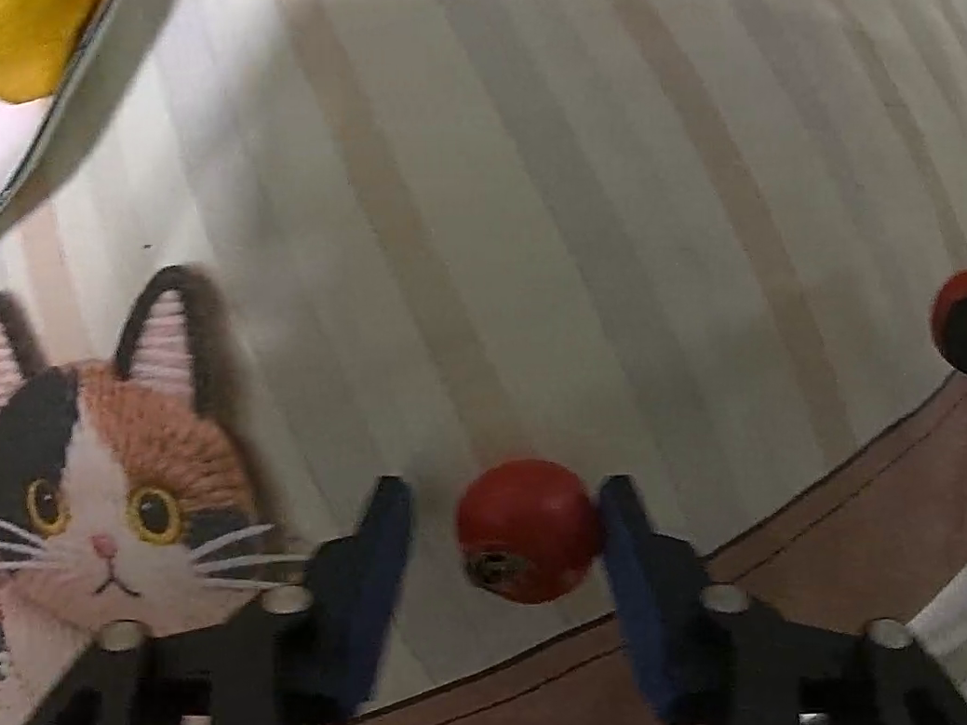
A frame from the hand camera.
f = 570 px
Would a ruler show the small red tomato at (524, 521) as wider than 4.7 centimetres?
no

